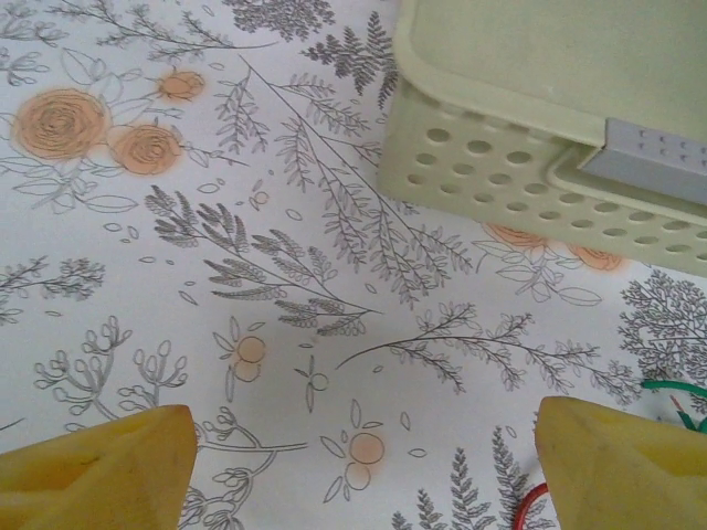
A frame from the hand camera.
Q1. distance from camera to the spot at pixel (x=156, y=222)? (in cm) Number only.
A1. 18.1

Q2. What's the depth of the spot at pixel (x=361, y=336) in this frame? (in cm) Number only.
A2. 17.5

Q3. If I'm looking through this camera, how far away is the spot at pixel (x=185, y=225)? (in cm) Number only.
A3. 18.3

